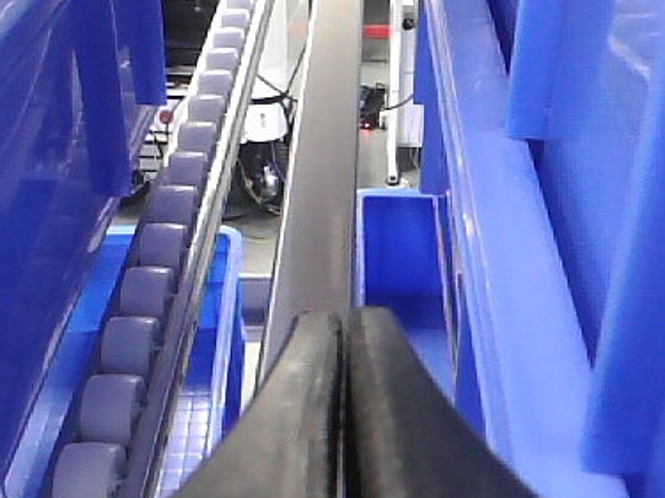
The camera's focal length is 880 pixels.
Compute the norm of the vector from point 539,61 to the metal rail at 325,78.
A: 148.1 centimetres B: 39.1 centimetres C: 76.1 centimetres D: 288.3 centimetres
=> B
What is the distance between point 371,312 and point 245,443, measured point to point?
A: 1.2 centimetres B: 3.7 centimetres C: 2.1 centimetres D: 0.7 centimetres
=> B
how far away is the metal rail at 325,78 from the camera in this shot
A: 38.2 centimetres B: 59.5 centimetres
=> B
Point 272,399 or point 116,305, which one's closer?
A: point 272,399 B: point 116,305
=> A
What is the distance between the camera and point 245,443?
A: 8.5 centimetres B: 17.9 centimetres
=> A
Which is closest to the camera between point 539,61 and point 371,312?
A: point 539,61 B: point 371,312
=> B
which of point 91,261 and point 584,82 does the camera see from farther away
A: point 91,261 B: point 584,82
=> A
